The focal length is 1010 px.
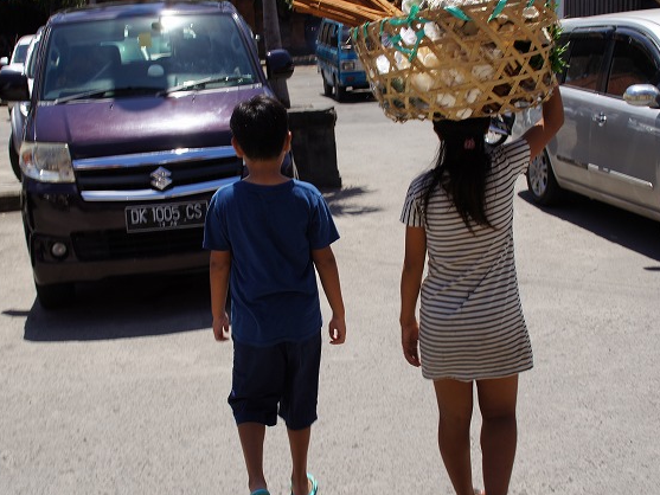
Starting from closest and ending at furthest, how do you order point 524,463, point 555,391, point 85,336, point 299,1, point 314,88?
point 299,1 < point 524,463 < point 555,391 < point 85,336 < point 314,88

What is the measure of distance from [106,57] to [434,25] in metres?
4.87

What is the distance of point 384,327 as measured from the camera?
247 inches

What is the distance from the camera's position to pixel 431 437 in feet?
15.1

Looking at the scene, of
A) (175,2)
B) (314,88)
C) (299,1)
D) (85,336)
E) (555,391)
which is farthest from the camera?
(314,88)

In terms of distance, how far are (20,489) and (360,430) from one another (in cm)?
152

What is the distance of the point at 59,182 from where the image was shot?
21.3ft

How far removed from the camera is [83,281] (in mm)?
6670

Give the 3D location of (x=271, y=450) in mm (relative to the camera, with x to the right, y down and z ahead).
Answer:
(-261, 912, 4555)

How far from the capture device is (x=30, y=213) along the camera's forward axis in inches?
258

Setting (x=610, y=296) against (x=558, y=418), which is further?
(x=610, y=296)

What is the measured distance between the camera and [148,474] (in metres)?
4.36

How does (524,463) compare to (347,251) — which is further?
(347,251)

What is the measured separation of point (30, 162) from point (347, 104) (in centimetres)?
1604

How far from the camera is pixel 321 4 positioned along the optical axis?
11.6ft

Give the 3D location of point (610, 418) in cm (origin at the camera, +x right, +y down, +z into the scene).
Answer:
(130, 80, 471)

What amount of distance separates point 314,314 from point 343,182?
25.7 ft

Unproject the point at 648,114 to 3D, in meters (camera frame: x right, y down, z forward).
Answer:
(2.42, -1.01, 7.69)

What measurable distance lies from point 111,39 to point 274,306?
4443mm

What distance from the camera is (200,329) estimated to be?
21.0ft

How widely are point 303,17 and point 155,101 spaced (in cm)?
4111

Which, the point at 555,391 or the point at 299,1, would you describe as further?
the point at 555,391

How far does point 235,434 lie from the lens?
15.5ft
